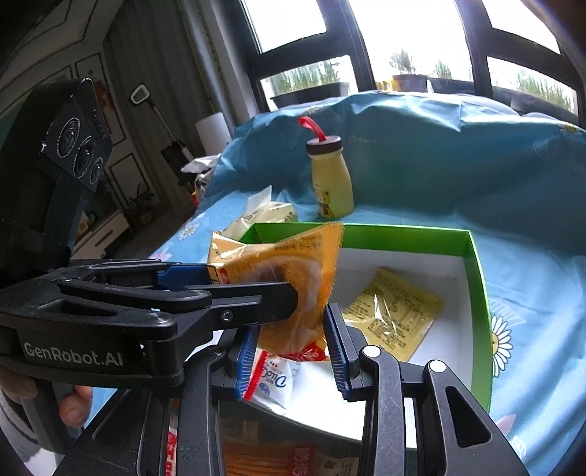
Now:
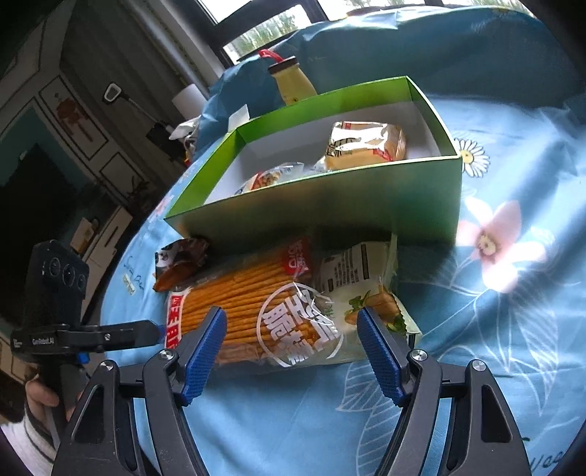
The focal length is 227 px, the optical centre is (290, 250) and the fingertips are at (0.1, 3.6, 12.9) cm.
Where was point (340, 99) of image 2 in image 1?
[386, 235]
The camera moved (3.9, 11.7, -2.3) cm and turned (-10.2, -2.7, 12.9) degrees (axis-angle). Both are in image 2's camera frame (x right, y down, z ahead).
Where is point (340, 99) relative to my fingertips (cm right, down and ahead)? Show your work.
In image 1: (386, 235)
Lens distortion: too large to triangulate
Estimated depth ≈ 24.0 cm
Right of the camera ≈ 6.4 cm
Down from the camera ≈ -19.6 cm
From the fingertips = (right, down, depth) - fingertips = (6.4, -19.6, 24.0) - (0.1, 3.6, 12.9) = (6.3, -23.2, 11.1) cm
Between the fingers? no
